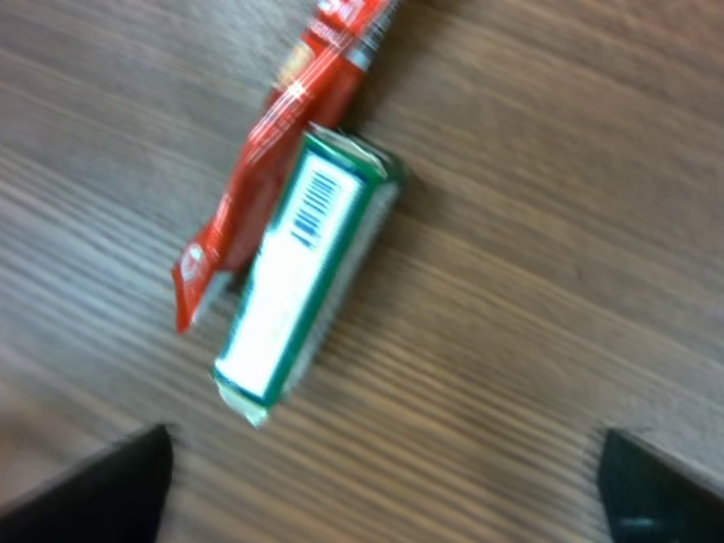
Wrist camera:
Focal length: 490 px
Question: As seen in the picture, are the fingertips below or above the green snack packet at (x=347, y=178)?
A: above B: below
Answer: B

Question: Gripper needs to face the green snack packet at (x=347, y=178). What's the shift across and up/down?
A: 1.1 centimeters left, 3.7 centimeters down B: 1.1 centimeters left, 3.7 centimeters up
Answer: B

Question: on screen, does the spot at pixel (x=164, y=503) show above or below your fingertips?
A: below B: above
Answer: A

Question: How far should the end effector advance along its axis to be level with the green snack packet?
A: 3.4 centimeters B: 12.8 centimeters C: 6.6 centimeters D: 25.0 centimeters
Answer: C

